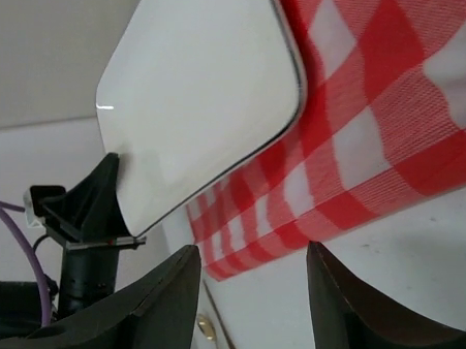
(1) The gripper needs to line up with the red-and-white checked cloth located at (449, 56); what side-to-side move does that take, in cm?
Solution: 5.8 to the right
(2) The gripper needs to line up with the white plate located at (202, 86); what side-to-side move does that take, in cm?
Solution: 3.7 to the left
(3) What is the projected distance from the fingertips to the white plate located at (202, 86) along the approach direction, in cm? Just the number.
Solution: 14.6
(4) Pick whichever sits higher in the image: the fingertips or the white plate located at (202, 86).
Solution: the white plate located at (202, 86)
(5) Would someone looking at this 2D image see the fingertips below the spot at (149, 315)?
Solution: no
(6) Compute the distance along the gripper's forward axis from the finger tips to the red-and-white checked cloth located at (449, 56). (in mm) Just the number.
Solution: 26
